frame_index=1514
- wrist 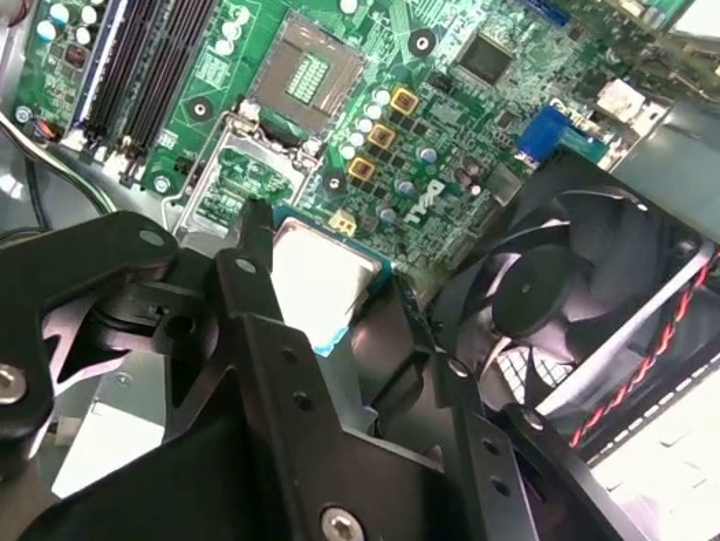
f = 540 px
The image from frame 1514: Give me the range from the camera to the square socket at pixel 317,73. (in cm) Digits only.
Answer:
24.9
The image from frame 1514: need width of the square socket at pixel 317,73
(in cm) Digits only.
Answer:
4.1
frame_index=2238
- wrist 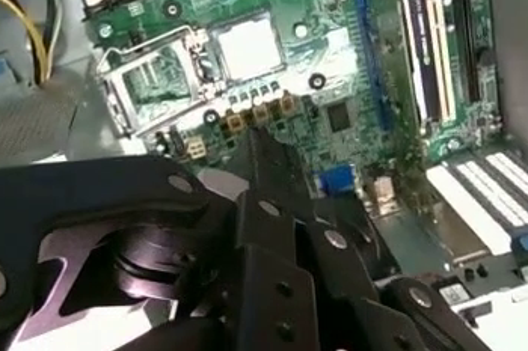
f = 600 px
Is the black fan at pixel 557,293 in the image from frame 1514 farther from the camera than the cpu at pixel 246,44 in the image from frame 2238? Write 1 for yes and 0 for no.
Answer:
0
